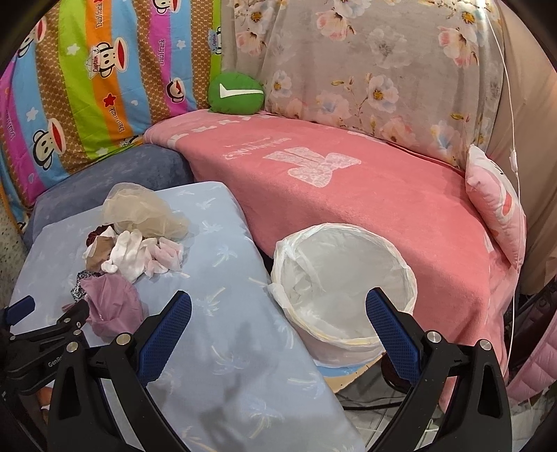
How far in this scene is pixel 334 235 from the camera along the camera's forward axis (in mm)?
424

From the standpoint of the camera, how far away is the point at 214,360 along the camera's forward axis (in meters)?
0.22

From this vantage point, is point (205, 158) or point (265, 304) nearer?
point (265, 304)

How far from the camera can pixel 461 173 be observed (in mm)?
664

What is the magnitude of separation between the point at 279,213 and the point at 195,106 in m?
1.02

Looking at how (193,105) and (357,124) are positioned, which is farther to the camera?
(193,105)

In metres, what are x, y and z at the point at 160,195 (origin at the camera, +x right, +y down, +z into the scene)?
(-0.312, -0.101, 0.495)

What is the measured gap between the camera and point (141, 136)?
89.1 cm

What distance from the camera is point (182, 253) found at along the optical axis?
0.33 m

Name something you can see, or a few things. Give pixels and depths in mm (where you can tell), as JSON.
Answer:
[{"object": "pink blanket", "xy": [348, 195], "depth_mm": 466}, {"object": "floral cover", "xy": [366, 70], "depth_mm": 690}, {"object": "white-lined bin", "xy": [345, 292], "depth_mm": 494}, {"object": "pink pillow", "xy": [494, 202]}, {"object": "green round cushion", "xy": [237, 92], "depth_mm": 1060}]

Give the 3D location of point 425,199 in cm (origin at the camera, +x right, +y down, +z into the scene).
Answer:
(39.5, -9.4, 48.3)

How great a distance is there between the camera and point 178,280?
0.31 m

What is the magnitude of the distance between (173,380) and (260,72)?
1.44 m

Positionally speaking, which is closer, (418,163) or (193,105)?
(418,163)

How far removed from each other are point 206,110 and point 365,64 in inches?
36.44

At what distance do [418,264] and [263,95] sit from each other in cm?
125.0

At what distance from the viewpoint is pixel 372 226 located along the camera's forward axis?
0.40 m

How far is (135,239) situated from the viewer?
0.29 meters
